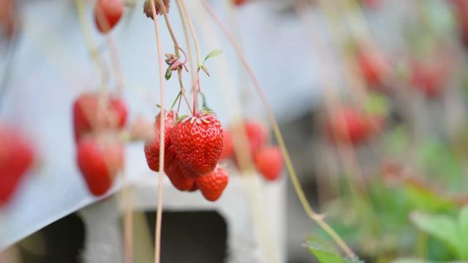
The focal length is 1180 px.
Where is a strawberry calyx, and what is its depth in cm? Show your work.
Position in the image: (196, 117)
Edges: (175, 120), (213, 114)
Apparent span = √((213 − 175)² + (120 − 114)²) = 38 px
Actual span ≈ 2.2 cm
Depth = focal length × actual span ÷ apparent span = 1180 × 2.2 ÷ 38 = 68.3 cm
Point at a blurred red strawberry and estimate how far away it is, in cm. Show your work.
Position in the image: (99, 161)
Edges: (97, 195), (102, 136)
Apparent span = √((102 − 97)² + (195 − 136)²) = 59 px
Actual span ≈ 3.9 cm
Depth = focal length × actual span ÷ apparent span = 1180 × 3.9 ÷ 59 = 78.0 cm
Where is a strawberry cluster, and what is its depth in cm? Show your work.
Position in the image: (99, 139)
Edges: (98, 94), (99, 195)
Apparent span = √((99 − 98)² + (195 − 94)²) = 101 px
Actual span ≈ 6.7 cm
Depth = focal length × actual span ÷ apparent span = 1180 × 6.7 ÷ 101 = 78.3 cm
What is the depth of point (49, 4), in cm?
88.6
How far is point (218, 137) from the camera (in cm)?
67.6
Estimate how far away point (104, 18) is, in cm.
73.2
